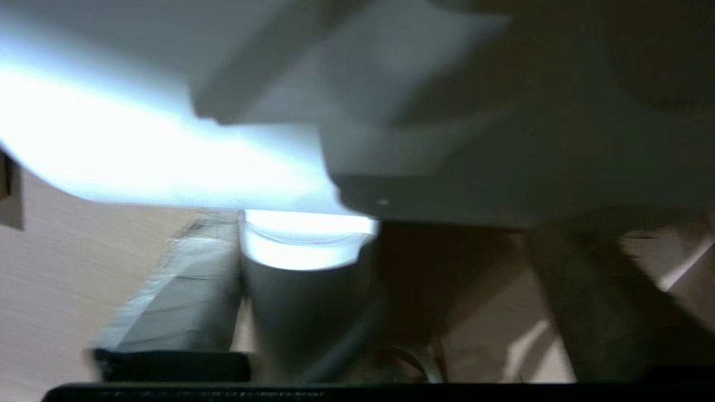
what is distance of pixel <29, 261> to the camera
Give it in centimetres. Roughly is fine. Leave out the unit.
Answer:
43
